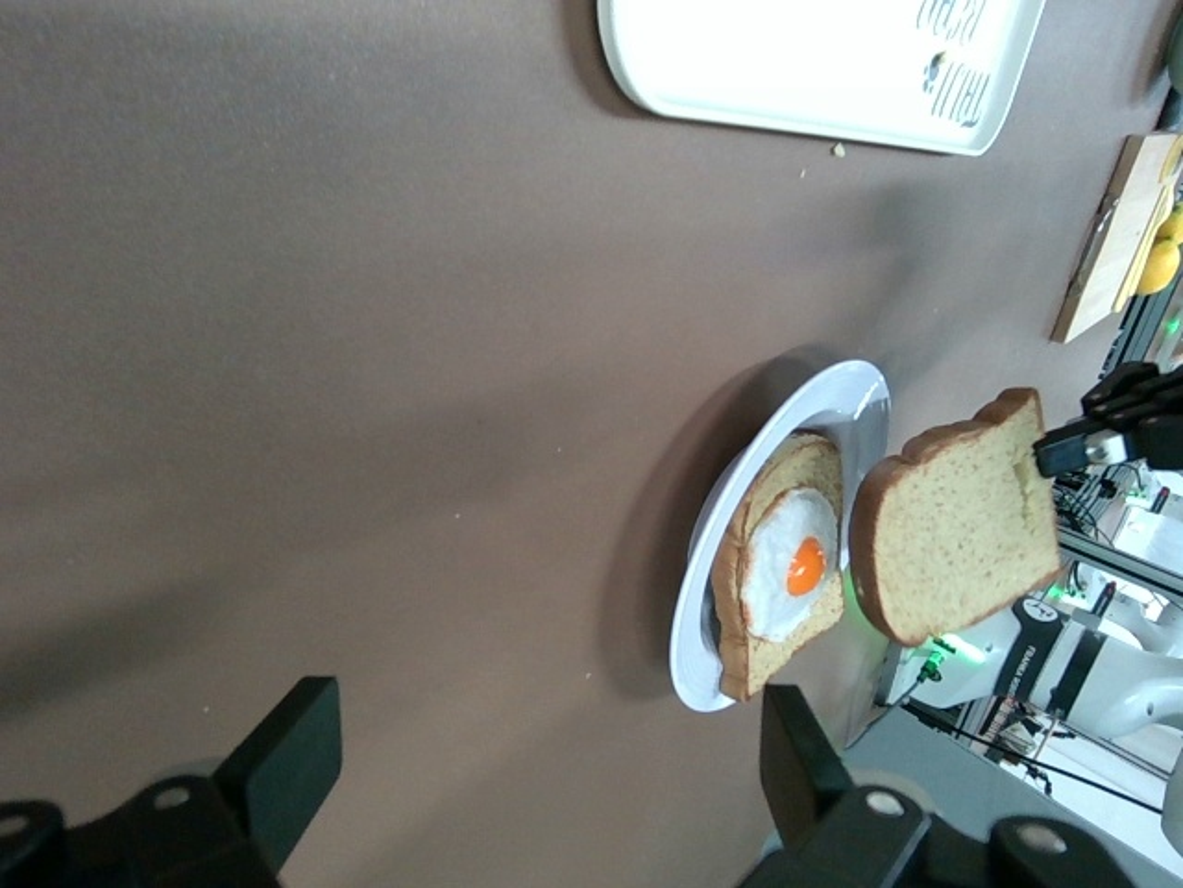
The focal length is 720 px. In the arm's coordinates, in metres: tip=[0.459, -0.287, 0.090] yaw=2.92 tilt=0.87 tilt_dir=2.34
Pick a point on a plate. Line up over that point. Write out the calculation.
Plate: at (843, 406)
Going straight down, the gripper lands at: (343, 543)
Offset right in the picture ≈ 0.284 m
Offset up in the picture ≈ -0.045 m, ignoring height (the point only appears above the landing spot because of the viewpoint)
Picture right, in the arm's axes = (cos(yaw), sin(yaw)) = (cos(2.92), sin(2.92)) = (-0.976, 0.220)
Picture up, in the arm's axes = (-sin(yaw), cos(yaw)) = (-0.220, -0.976)
Move = offset right · picture right + offset up · picture up = 0.284 · (-0.976, 0.220) + (-0.045) · (-0.220, -0.976) = (-0.267, 0.106) m
New position = tip + move = (0.459, -0.287) + (-0.267, 0.106) = (0.192, -0.181) m
Distance to move = √((-0.267)² + 0.106²) = 0.287 m
Lined up to begin with (within 0.02 m)? 0.287 ≥ 0.02, so no
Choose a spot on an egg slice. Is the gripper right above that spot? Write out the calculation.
Egg slice: at (795, 541)
Going straight down, the gripper lands at: (343, 543)
Offset right in the picture ≈ 0.237 m
Offset up in the picture ≈ -0.112 m
Picture right, in the arm's axes = (cos(yaw), sin(yaw)) = (cos(2.92), sin(2.92)) = (-0.976, 0.220)
Picture up, in the arm's axes = (-sin(yaw), cos(yaw)) = (-0.220, -0.976)
Move = offset right · picture right + offset up · picture up = 0.237 · (-0.976, 0.220) + (-0.112) · (-0.220, -0.976) = (-0.207, 0.161) m
New position = tip + move = (0.459, -0.287) + (-0.207, 0.161) = (0.252, -0.126) m
Distance to move = √((-0.207)² + 0.161²) = 0.262 m
Lined up (within 0.02 m)? 0.262 ≥ 0.02, so no
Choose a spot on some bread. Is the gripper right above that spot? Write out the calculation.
Bread: at (954, 513)
Going straight down, the gripper lands at: (343, 543)
Offset right in the picture ≈ 0.337 m
Offset up in the picture ≈ -0.119 m, ignoring height (the point only appears above the landing spot because of the viewpoint)
Picture right, in the arm's axes = (cos(yaw), sin(yaw)) = (cos(2.92), sin(2.92)) = (-0.976, 0.220)
Picture up, in the arm's axes = (-sin(yaw), cos(yaw)) = (-0.220, -0.976)
Move = offset right · picture right + offset up · picture up = 0.337 · (-0.976, 0.220) + (-0.119) · (-0.220, -0.976) = (-0.303, 0.190) m
New position = tip + move = (0.459, -0.287) + (-0.303, 0.190) = (0.156, -0.097) m
Distance to move = √((-0.303)² + 0.190²) = 0.358 m
Lined up (within 0.02 m)? 0.358 ≥ 0.02, so no
